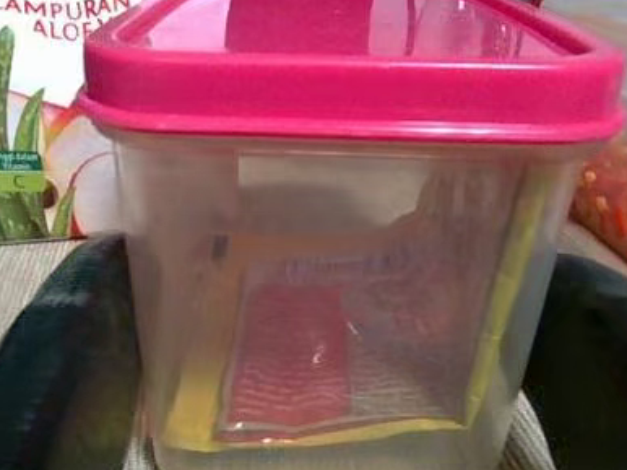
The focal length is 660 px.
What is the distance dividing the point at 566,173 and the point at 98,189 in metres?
0.114

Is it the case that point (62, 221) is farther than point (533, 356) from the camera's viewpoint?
Yes

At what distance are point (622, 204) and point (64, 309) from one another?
0.130 meters

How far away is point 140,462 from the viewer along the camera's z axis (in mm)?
102

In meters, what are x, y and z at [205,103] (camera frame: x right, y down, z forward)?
(-0.011, -0.013, 0.066)

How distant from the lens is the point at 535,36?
0.277ft

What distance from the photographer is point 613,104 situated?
0.227ft

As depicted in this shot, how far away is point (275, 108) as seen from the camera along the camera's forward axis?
0.066 metres

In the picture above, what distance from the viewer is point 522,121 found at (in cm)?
6.7

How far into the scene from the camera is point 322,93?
6.5 cm

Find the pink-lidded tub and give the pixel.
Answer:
(340, 230)

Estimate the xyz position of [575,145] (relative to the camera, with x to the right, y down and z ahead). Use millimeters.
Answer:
(26, -9, 68)

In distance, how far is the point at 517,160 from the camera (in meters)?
0.069

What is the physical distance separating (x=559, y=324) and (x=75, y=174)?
0.367 ft

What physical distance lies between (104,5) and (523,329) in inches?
4.23

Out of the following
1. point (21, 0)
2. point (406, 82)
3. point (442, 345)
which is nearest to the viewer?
point (406, 82)

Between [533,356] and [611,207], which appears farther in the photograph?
[611,207]

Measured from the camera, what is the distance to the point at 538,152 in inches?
2.68
